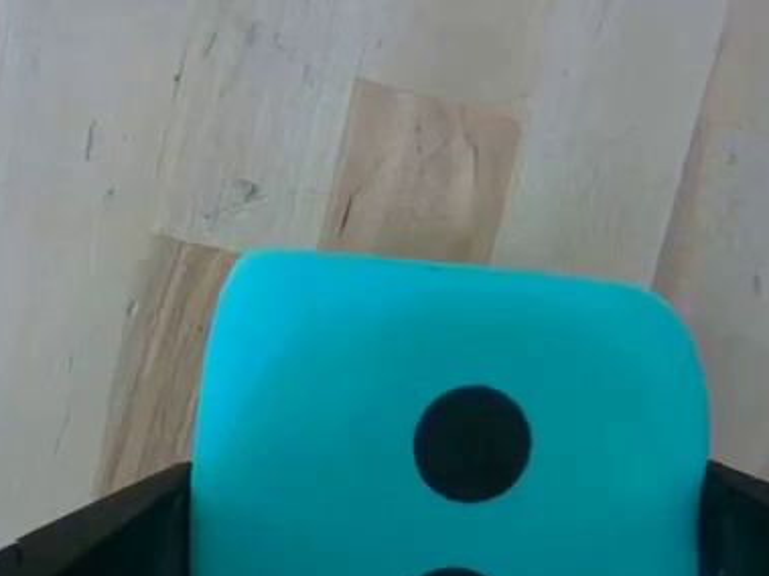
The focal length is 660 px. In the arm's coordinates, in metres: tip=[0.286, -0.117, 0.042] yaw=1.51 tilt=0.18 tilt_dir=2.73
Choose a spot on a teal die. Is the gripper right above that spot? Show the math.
Teal die: pixel (447, 516)
Where the gripper would land: (448, 485)
Offset right in the picture ≈ -0.002 m
Offset up in the picture ≈ 0.001 m
Picture right, in the arm's axes = (cos(yaw), sin(yaw)) = (cos(1.51), sin(1.51)) = (0.061, 0.998)
Picture up, in the arm's axes = (-sin(yaw), cos(yaw)) = (-0.998, 0.061)
Move = offset right × picture right + offset up × picture up = -0.002 × (0.061, 0.998) + 0.001 × (-0.998, 0.061) = (-0.001, -0.002) m
Target = tip + move = (0.286, -0.117) + (-0.001, -0.002) = (0.285, -0.119) m
Length of the move = √((-0.001)² + (-0.002)²) = 0.002 m
Lined up (within 0.02 m)? 0.002 < 0.02, so yes
